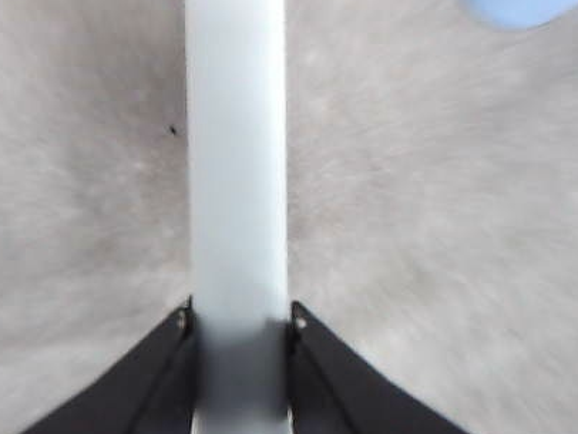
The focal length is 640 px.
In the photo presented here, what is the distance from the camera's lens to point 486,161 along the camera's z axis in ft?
0.942

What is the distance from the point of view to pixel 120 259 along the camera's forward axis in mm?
258

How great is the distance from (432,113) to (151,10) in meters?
0.132

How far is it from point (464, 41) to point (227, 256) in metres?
0.220

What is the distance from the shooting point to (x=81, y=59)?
0.272 meters

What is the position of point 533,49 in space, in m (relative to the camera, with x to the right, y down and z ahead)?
(0.110, -0.076, 0.300)

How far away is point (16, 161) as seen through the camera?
26.0 cm

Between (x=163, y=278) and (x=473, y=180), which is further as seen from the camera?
(x=473, y=180)

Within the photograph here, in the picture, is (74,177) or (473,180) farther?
(473,180)

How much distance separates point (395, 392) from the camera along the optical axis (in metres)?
0.095

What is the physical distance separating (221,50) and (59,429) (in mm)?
66

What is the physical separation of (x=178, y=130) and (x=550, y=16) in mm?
167

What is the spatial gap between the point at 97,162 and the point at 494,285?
17.3cm

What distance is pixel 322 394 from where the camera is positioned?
99mm

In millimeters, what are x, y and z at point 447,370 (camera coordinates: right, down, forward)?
(63, 62, 269)

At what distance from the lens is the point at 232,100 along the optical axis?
112 mm

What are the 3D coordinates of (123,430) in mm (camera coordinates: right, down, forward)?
(-21, 27, 83)

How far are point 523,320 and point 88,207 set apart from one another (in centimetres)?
18.5

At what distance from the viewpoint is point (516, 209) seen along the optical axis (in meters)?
0.285

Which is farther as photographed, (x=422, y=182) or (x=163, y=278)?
(x=422, y=182)

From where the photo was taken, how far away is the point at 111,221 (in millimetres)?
260
